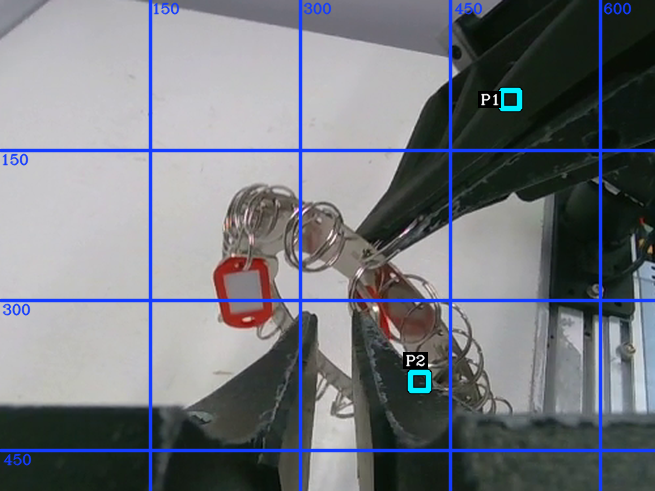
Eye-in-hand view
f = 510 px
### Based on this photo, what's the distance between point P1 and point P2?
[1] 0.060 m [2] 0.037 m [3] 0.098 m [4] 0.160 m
3

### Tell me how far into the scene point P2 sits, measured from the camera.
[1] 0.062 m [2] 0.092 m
2

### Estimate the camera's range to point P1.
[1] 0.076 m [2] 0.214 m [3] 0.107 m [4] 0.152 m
4

